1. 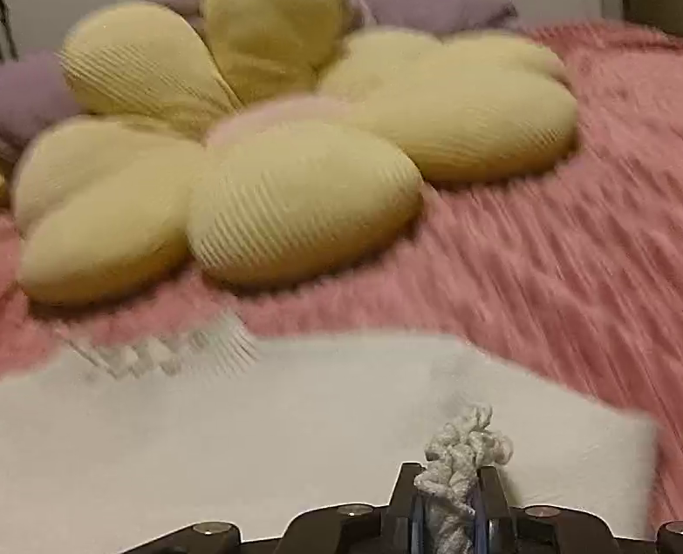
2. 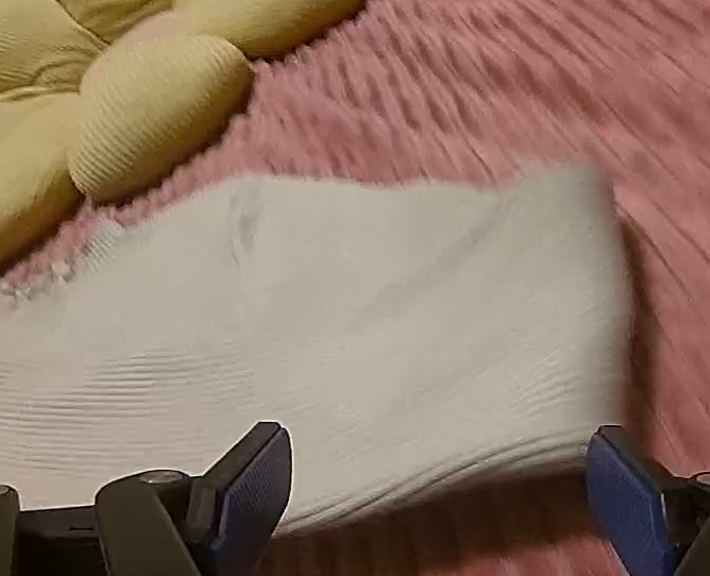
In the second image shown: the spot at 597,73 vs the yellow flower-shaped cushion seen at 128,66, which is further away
The yellow flower-shaped cushion seen at 128,66 is farther.
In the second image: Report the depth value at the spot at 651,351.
211 mm or so.
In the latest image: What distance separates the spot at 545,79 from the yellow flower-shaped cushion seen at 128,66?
Estimated: 343 mm.
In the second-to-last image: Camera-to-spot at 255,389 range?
Around 295 mm.
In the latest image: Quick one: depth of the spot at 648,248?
It's about 242 mm away.
